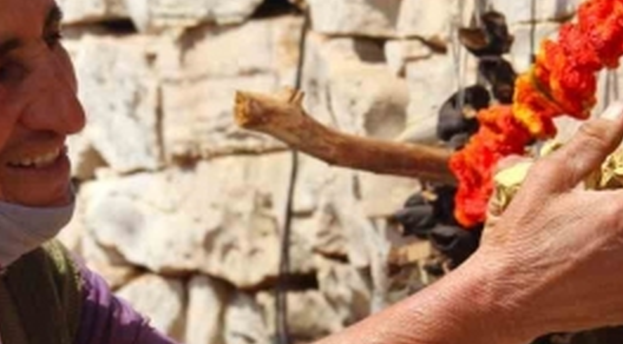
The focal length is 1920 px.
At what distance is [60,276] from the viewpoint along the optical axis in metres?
2.40

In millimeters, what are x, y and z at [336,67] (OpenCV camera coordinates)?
(70, -296, 5416)

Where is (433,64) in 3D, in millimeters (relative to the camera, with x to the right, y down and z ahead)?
(320, -283, 5050)

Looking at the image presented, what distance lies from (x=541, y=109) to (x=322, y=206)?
2236 mm

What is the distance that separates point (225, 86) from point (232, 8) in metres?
0.25

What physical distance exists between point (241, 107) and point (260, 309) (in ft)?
7.66

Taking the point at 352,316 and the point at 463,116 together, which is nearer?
the point at 463,116

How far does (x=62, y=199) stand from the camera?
2.10 m

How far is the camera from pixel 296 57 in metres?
5.88

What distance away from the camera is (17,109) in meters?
2.04

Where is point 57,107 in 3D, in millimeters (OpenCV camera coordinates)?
(-268, -69, 2047)

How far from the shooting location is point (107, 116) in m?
6.82

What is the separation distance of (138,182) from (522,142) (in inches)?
128

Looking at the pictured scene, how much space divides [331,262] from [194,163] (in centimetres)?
87

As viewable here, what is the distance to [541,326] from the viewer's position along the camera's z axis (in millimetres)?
1704

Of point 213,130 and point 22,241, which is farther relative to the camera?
point 213,130

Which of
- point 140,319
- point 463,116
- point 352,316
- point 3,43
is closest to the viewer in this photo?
point 3,43

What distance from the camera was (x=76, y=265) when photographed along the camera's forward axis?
8.11 ft

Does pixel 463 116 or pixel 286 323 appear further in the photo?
pixel 286 323

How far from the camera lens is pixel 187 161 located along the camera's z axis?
6.34m

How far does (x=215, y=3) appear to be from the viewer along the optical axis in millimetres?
6179

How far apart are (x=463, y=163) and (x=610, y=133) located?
1.80 meters

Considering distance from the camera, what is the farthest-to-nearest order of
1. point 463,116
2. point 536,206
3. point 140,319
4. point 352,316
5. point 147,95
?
point 147,95
point 352,316
point 463,116
point 140,319
point 536,206
